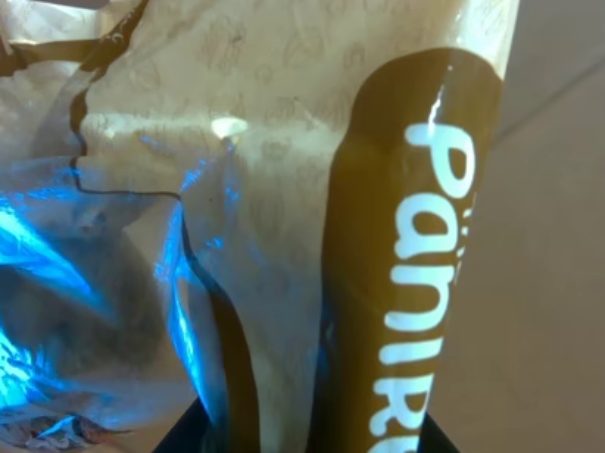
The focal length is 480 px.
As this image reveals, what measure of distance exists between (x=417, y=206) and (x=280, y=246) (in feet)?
0.061

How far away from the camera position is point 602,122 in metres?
0.206

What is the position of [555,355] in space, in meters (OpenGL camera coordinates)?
(0.138, -0.070, -0.255)

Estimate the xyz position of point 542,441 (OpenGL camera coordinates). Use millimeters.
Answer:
(144, -130, -280)

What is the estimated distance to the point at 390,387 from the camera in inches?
2.35

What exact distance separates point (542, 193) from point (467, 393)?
123 mm

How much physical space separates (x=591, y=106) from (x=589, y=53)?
2.2cm

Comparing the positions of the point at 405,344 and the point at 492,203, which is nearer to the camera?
the point at 405,344

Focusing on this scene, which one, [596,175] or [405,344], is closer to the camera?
[405,344]

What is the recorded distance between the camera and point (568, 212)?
22.3 cm

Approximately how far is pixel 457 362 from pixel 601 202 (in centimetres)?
11.1

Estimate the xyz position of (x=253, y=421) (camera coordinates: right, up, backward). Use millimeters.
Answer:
(-7, -28, -68)

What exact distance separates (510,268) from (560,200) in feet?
0.133

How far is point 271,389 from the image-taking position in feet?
0.219

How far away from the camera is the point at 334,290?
0.060 metres

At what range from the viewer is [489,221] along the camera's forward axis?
22.8cm

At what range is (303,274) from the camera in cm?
6.2

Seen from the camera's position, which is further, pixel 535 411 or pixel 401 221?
pixel 535 411

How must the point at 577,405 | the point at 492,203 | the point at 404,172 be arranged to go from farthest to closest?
1. the point at 577,405
2. the point at 492,203
3. the point at 404,172

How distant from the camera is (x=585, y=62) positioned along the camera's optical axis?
19.6 centimetres

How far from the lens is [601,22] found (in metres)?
0.190

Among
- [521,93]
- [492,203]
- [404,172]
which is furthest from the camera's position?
[492,203]
